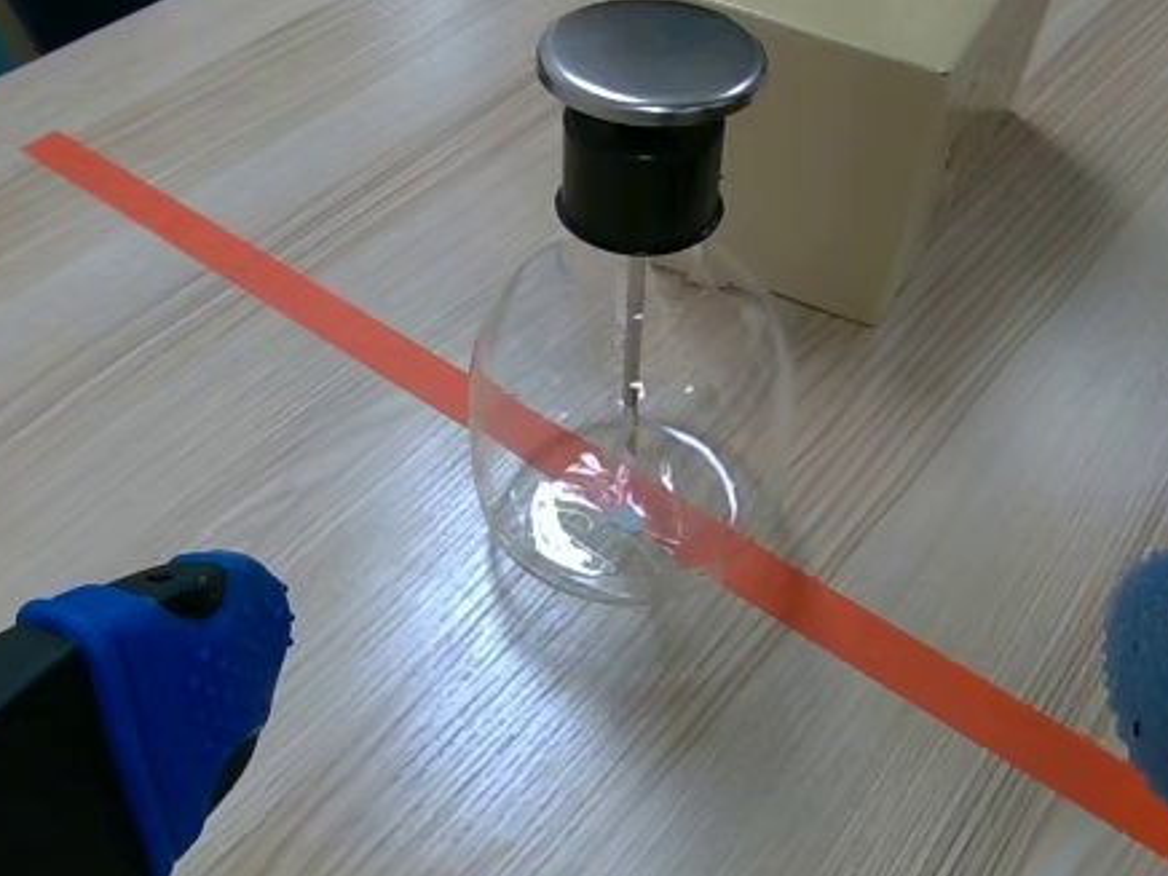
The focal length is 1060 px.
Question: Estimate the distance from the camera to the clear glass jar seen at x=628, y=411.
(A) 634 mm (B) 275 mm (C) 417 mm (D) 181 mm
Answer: B

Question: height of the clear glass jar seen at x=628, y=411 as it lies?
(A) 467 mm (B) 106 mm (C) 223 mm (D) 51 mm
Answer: B

